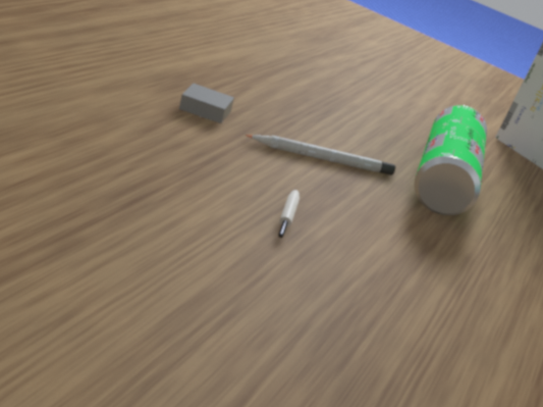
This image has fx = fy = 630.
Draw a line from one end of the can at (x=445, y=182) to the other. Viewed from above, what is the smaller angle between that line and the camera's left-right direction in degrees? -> 70 degrees
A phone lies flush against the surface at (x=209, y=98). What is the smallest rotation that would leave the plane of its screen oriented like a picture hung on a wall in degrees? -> 88 degrees
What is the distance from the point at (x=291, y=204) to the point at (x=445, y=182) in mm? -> 132mm
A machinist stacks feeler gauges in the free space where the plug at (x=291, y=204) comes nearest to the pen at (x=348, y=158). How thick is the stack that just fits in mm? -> 67mm
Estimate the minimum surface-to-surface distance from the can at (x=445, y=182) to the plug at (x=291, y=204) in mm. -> 102mm
